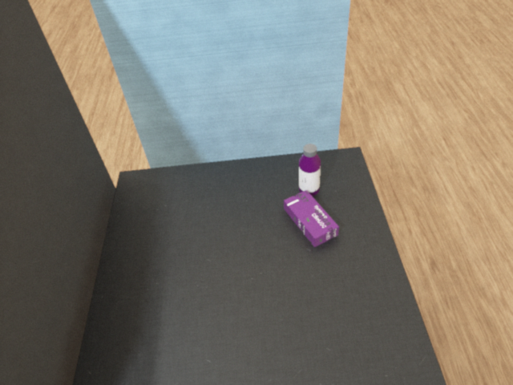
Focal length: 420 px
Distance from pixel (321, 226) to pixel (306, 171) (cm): 13
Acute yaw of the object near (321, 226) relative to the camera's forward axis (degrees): 24
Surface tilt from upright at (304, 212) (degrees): 90
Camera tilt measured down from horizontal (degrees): 47
